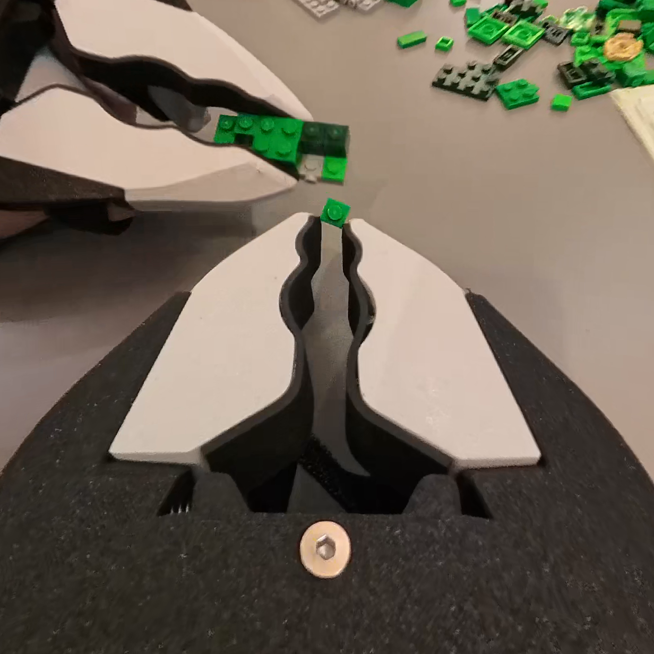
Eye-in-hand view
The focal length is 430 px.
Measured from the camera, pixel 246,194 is 14 cm away.
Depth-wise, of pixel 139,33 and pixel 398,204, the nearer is pixel 139,33.
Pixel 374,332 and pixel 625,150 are 18 cm apart.
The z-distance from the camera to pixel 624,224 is 17 cm.
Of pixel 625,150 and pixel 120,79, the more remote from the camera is pixel 625,150.
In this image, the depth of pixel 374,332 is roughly 9 cm.
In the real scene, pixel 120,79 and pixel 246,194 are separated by 6 cm, point to point.
